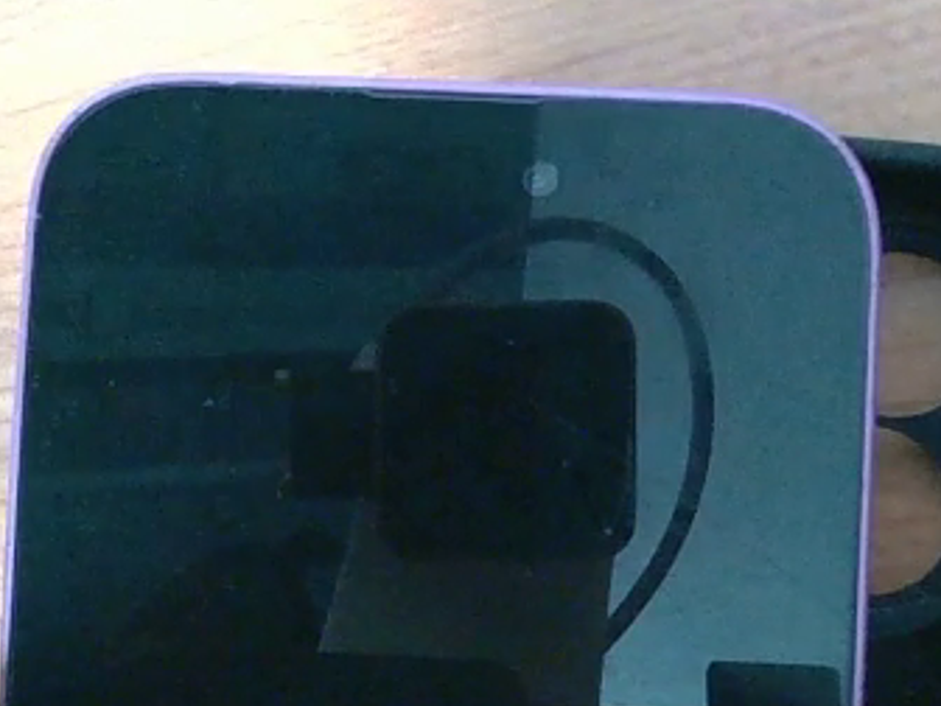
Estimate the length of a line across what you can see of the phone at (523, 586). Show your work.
Real span ≈ 7.1 cm
Edge pixels: (9, 568), (863, 599)
Apparent span = √((863 − 9)² + (599 − 568)²) = 855 px
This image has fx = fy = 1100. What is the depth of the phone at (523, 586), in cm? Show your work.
Distance from the camera = focal length × real span / apparent span = 1100 × 7.1 / 855 = 9.1 cm
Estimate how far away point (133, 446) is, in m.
0.09
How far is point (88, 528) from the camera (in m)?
0.09
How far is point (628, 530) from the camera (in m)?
0.09
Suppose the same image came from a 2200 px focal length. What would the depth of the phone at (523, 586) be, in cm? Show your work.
Distance from the camera = focal length × real span / apparent span = 2200 × 7.1 / 855 = 18.3 cm
